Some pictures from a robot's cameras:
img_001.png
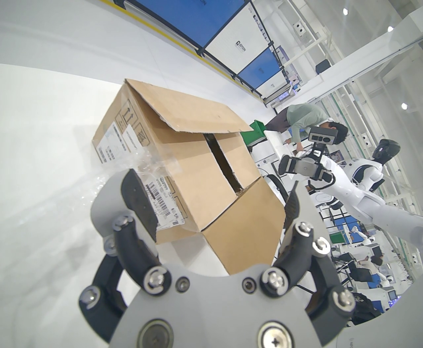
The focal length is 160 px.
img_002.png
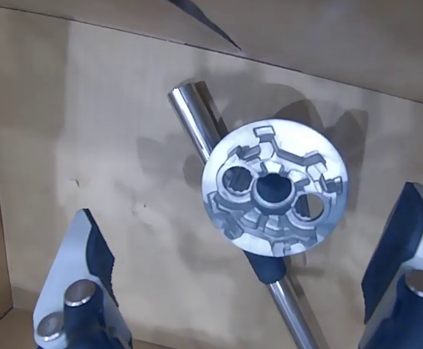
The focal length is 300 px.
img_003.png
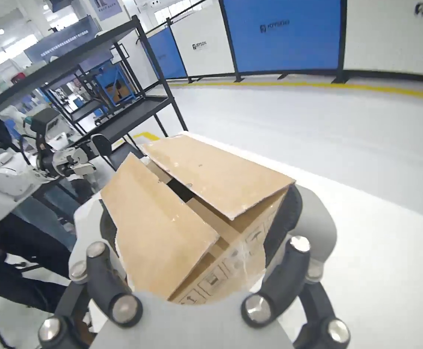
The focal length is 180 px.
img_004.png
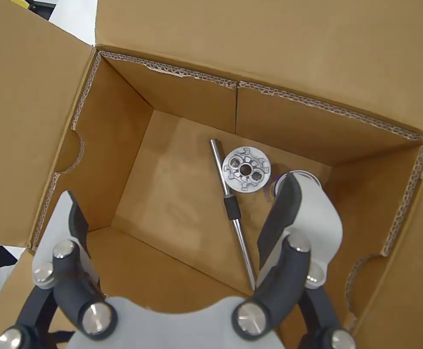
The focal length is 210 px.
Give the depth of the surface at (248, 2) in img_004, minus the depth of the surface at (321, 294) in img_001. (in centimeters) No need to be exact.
9 centimeters
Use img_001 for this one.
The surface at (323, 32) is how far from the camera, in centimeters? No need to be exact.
420 centimeters
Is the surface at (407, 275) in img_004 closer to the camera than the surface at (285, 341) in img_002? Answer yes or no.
Yes
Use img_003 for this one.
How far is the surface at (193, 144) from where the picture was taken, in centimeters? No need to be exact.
39 centimeters
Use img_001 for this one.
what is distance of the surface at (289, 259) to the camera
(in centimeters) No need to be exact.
7 centimeters
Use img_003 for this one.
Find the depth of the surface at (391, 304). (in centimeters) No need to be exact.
24 centimeters
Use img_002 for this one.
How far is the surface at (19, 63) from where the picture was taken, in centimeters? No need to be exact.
19 centimeters
